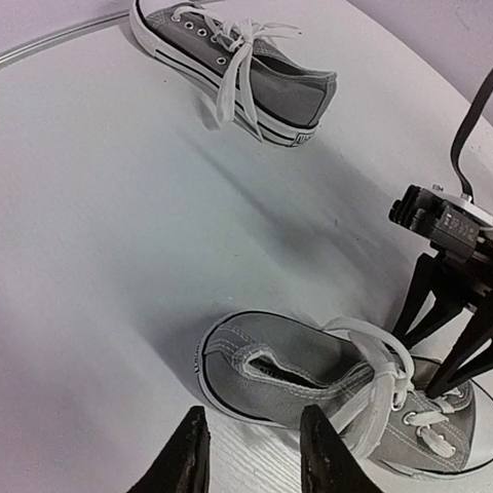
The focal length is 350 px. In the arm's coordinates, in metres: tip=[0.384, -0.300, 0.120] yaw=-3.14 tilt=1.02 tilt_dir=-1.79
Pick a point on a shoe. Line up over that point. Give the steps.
Shoe: pixel (282, 98)
Where the gripper would land: (196, 420)
Error right in the image ≈ 0.040 m
Error up in the image ≈ 0.241 m
Image right, in the arm's axes = (cos(yaw), sin(yaw)) = (cos(-3.14), sin(-3.14)) = (-1.000, -0.002)
Image up, in the arm's axes = (-sin(yaw), cos(yaw)) = (0.002, -1.000)
Move = error right × image right + error up × image up = 0.040 × (-1.000, -0.002) + 0.241 × (0.002, -1.000) = (-0.040, -0.241) m
Goal = tip + move = (0.384, -0.300) + (-0.040, -0.241) = (0.344, -0.541) m
Distance to move = √((-0.040)² + (-0.241)²) = 0.244 m
Already lined up (within 0.02 m)? 0.244 ≥ 0.02, so no
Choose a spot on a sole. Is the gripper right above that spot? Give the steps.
Sole: pixel (287, 136)
Where the gripper would land: (196, 420)
Error right in the image ≈ 0.055 m
Error up in the image ≈ 0.227 m
Image right, in the arm's axes = (cos(yaw), sin(yaw)) = (cos(-3.14), sin(-3.14)) = (-1.000, -0.002)
Image up, in the arm's axes = (-sin(yaw), cos(yaw)) = (0.002, -1.000)
Move = error right × image right + error up × image up = 0.055 × (-1.000, -0.002) + 0.227 × (0.002, -1.000) = (-0.055, -0.227) m
Goal = tip + move = (0.384, -0.300) + (-0.055, -0.227) = (0.329, -0.527) m
Distance to move = √((-0.055)² + (-0.227)²) = 0.234 m
Lined up (within 0.02 m)? 0.234 ≥ 0.02, so no
